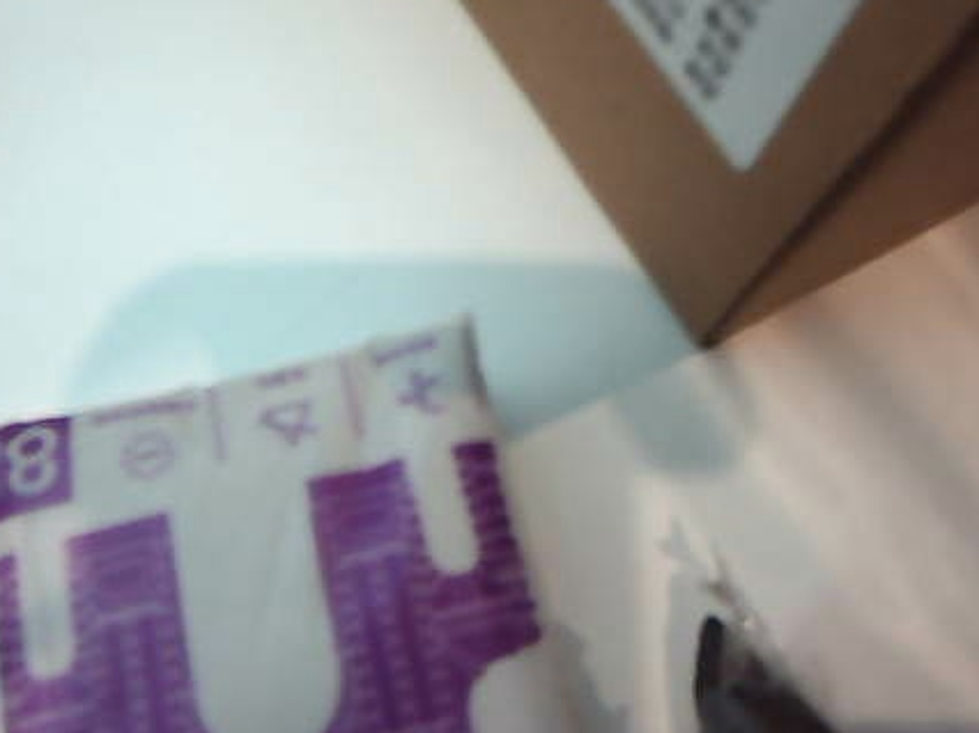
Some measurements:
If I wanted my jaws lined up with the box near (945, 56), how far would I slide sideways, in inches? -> right: 1.8
